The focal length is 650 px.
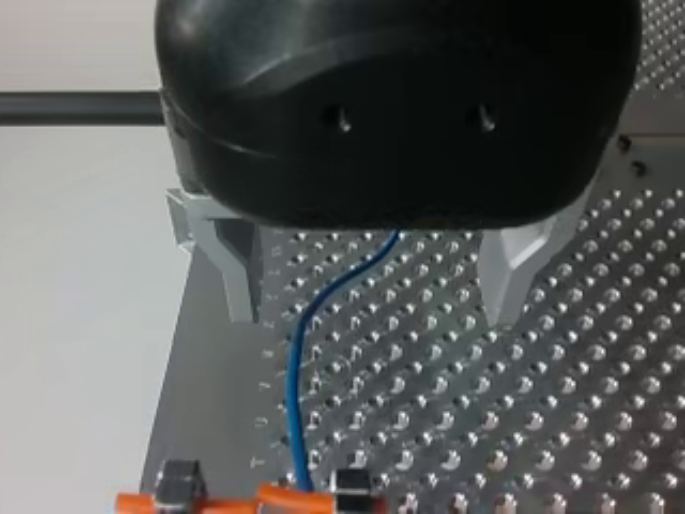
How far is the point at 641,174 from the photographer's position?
1.437 feet

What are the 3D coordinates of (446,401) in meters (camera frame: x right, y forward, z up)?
(0.049, 0.304, -0.068)

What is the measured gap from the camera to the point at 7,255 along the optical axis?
0.397 m

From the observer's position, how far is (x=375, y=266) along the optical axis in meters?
0.372

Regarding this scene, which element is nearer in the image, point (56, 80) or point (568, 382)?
point (568, 382)

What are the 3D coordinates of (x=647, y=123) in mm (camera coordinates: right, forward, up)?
(222, 486, 97)

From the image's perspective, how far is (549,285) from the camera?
0.360 metres

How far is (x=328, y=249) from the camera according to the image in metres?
0.382

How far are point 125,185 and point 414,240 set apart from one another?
0.211m

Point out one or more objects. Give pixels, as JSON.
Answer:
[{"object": "blue cable", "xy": [296, 375]}]

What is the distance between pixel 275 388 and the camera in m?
0.309

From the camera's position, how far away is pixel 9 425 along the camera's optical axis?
1.002 ft

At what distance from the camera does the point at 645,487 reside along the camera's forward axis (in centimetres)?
27.2

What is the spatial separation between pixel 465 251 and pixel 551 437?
125mm

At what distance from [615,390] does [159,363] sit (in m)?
0.226

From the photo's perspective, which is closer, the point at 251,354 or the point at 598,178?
the point at 251,354

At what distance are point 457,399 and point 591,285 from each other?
0.112 metres

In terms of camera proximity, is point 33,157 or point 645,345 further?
point 33,157
